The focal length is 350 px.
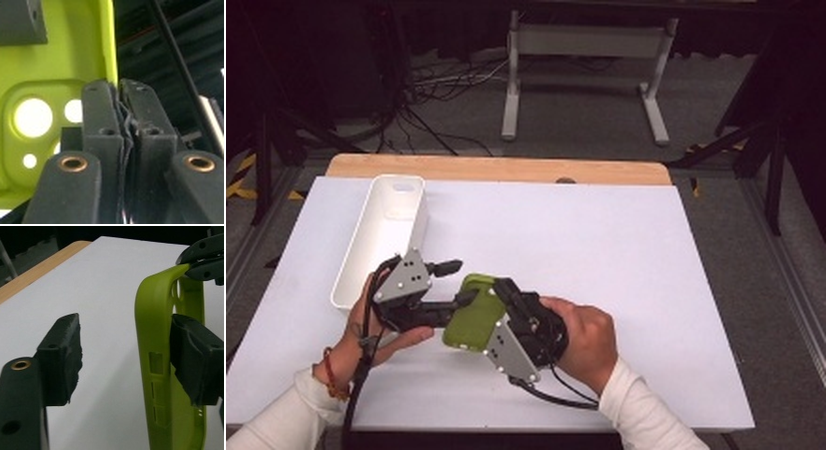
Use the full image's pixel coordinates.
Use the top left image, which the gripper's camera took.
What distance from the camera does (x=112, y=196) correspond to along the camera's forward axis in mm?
77

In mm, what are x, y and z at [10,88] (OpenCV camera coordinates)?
(-29, -7, 97)

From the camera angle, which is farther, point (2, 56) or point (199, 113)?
point (199, 113)

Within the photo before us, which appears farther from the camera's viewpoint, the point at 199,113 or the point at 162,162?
the point at 199,113

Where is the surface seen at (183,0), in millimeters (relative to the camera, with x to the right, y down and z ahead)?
(341, -536, 1660)

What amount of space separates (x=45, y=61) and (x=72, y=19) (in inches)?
0.55

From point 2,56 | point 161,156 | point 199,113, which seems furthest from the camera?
point 199,113

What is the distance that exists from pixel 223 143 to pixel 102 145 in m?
1.43

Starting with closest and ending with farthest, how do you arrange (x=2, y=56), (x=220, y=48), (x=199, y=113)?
(x=2, y=56), (x=199, y=113), (x=220, y=48)

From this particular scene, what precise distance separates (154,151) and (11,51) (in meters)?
0.05

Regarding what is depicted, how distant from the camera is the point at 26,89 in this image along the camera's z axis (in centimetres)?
9.8

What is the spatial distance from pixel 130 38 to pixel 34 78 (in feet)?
4.97

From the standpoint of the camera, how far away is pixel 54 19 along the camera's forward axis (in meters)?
0.10

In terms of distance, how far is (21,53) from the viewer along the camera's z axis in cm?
9.6

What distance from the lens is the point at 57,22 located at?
0.316 feet

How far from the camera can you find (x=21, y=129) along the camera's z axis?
9.9cm

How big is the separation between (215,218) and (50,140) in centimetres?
5.8

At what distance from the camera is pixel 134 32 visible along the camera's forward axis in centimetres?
159.9

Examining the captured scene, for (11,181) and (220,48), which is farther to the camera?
(220,48)

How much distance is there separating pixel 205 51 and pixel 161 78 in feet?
1.05

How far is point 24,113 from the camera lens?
99mm

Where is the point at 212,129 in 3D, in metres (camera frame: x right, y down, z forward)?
(0.322, 0.055, 1.161)

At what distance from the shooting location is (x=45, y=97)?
0.10 meters
